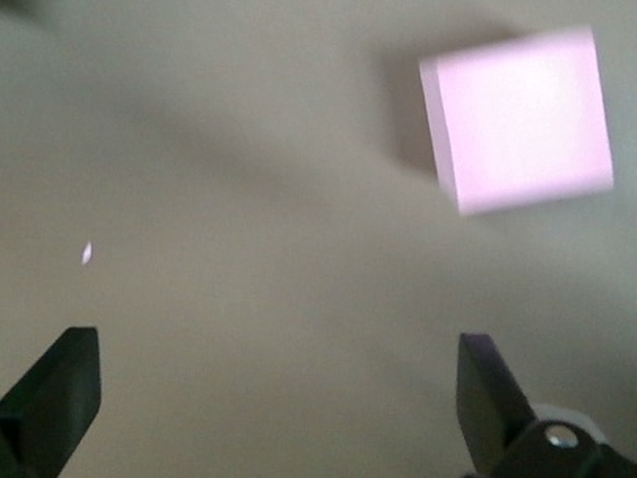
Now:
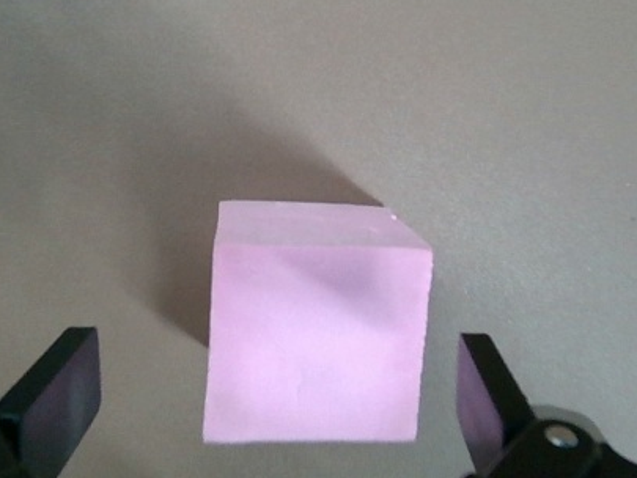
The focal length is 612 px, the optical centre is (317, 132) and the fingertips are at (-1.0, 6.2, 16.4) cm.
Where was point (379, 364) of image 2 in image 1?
[574, 125]
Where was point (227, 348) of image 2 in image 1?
[463, 139]
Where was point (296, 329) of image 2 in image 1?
[507, 116]
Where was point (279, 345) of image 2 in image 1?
[498, 130]
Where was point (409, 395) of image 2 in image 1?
[600, 140]
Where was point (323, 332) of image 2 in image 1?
[528, 111]
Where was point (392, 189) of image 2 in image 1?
[550, 19]
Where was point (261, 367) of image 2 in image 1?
[490, 146]
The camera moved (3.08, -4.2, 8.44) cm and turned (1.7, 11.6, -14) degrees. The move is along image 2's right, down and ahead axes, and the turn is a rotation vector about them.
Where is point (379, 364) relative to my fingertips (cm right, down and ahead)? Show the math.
Match in image 1: (574, 125)
Lens distortion: small
With the camera's turn undone = (574, 125) rotated by (-1.7, -11.6, 14) degrees = (432, 187)
Disparity in y = 187 - 364 = -177 px
Pixels from centre = 187 - 132 = 55 px
Depth = (focal length × move down - pixels from centre × move ahead) / disparity = (612 × (-4.2) - 55 × 8.44) / (-177) = (-2570.4 - 464.2) / (-177) = -3034.6 / (-177) = 17.1 cm
Right of the camera = (x - centre x) × depth / focal length = (379 - 317) × 17.1 / 612 = 1.7 cm
Down from the camera = (y - centre y) × depth / focal length = (364 - 132) × 17.1 / 612 = 6.5 cm
Offset = (right, down, depth) - fingertips = (1.7, 6.5, 17.1) - (-1.0, 6.2, 16.4) = (2.7, 0.3, 0.7) cm
Would closing now pinch that exact spot? maybe
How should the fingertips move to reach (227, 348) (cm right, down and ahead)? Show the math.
Match in image 1: (463, 139)
Lens distortion: small
With the camera's turn undone = (463, 139) rotated by (-1.7, -11.6, 14) degrees = (330, 176)
Disparity in y = 176 - 348 = -172 px
Pixels from centre = 176 - 132 = 44 px
Depth = (focal length × move down - pixels from centre × move ahead) / disparity = (612 × (-4.2) - 44 × 8.44) / (-172) = (-2570.4 - 371.36) / (-172) = -2941.76 / (-172) = 17.1 cm
Right of the camera = (x - centre x) × depth / focal length = (227 - 317) × 17.1 / 612 = -2.5 cm
Down from the camera = (y - centre y) × depth / focal length = (348 - 132) × 17.1 / 612 = 6.0 cm
Offset = (right, down, depth) - fingertips = (-2.5, 6.0, 17.1) - (-1.0, 6.2, 16.4) = (-1.5, -0.2, 0.7) cm
Would closing now pinch that exact spot? maybe
